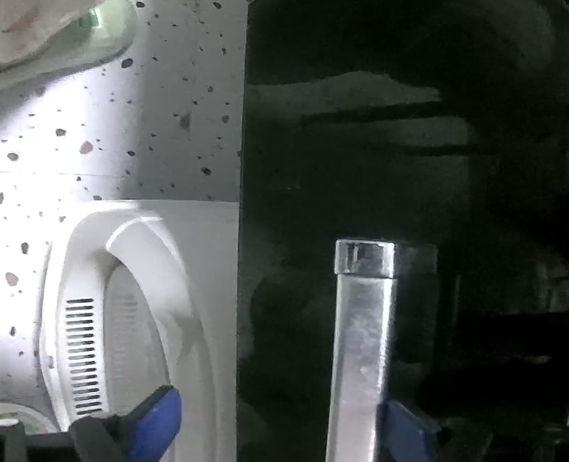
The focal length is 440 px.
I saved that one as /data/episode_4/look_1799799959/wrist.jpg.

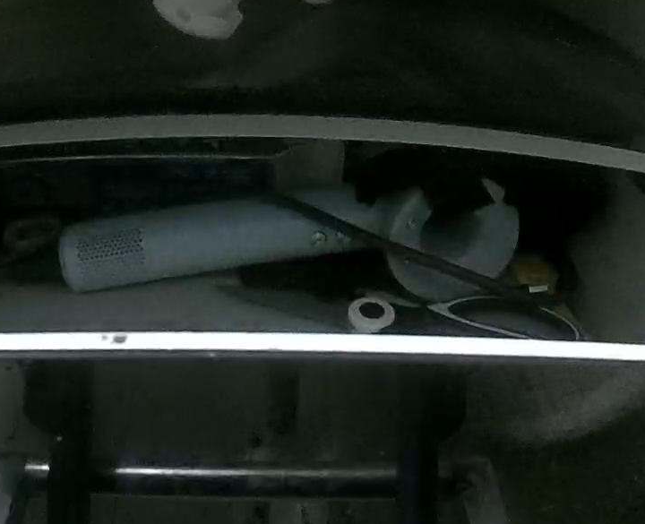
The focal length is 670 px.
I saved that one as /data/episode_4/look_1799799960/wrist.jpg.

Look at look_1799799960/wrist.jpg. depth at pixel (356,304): 34 centimetres
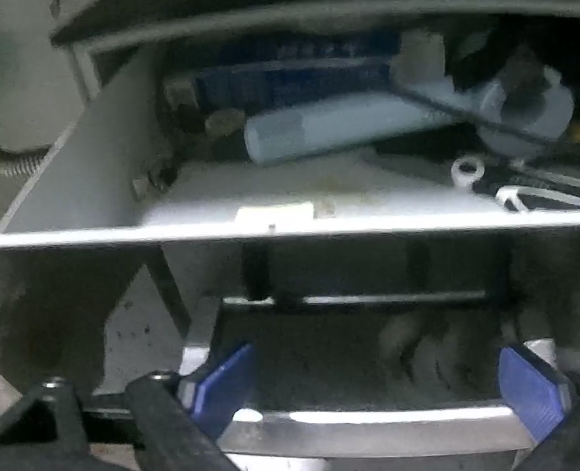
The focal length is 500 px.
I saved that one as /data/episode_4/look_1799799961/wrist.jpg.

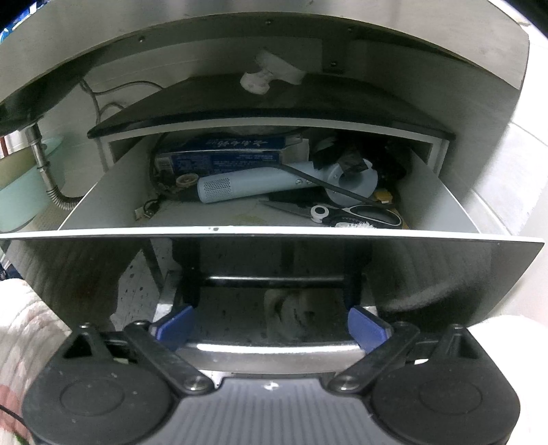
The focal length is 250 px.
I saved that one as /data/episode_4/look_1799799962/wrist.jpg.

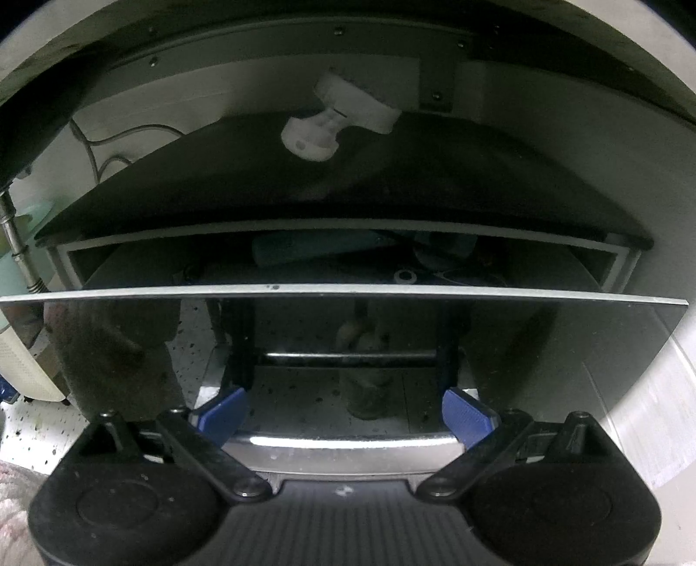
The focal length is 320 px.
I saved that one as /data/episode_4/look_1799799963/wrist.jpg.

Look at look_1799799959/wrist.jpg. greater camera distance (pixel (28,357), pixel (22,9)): pixel (28,357)
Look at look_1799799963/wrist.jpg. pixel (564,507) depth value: 4 centimetres
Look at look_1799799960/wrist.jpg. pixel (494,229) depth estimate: 36 centimetres
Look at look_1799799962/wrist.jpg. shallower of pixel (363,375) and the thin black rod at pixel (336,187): pixel (363,375)
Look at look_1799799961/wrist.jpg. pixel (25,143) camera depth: 79 centimetres
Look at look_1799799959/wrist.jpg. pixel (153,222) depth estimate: 39 centimetres
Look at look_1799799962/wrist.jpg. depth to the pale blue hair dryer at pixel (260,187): 33 centimetres
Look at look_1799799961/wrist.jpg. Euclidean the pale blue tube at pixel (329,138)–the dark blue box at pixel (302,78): 5 centimetres
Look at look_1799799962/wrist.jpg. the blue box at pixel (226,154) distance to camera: 33 centimetres
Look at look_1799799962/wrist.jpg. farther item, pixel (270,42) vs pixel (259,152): pixel (270,42)
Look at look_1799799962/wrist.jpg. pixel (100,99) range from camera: 45 centimetres
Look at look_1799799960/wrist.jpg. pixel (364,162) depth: 37 centimetres
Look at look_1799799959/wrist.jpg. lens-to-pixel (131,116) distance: 62 centimetres
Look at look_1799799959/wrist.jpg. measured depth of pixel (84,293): 44 centimetres
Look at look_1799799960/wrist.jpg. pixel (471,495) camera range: 13 centimetres
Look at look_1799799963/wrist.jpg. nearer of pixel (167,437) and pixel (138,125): pixel (167,437)
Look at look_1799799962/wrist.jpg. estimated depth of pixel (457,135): 24 centimetres
